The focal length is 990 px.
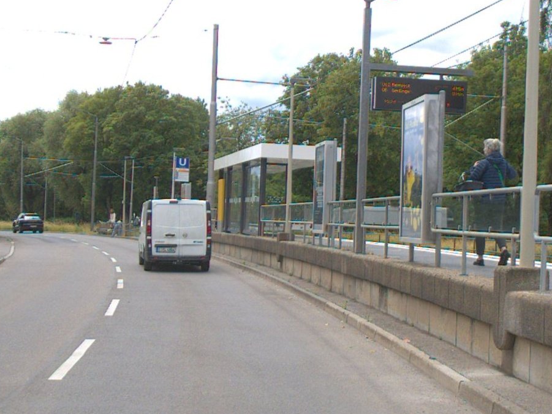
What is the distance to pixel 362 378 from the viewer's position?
964 centimetres

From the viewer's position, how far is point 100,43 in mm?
42697

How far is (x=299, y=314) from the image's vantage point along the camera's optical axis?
16.2 metres

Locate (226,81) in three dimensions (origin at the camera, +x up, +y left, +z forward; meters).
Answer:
(5.28, 2.19, 43.80)

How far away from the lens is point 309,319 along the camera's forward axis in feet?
50.6

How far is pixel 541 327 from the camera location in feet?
26.6

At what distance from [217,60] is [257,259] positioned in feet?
50.2

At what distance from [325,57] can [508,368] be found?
70.5m

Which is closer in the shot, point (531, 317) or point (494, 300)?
point (531, 317)

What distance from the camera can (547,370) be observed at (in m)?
8.22

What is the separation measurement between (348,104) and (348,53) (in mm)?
5472

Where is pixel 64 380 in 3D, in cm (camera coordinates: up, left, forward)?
(-155, 198, 922)

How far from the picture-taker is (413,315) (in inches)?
514

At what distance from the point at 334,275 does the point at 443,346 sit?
330 inches

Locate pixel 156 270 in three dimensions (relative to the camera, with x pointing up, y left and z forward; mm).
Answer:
(-1745, 3406, 28217)

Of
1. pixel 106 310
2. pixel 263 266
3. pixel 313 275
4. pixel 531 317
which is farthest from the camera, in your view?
pixel 263 266

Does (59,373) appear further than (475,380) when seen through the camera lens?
Yes

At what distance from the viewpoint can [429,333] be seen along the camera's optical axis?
12224 mm

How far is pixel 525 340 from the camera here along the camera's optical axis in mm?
8734

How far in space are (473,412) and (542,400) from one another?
60 centimetres

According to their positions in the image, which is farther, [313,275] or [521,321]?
[313,275]

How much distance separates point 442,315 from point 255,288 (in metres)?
10.7

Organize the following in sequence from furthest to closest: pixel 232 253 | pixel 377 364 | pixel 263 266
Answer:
pixel 232 253 → pixel 263 266 → pixel 377 364
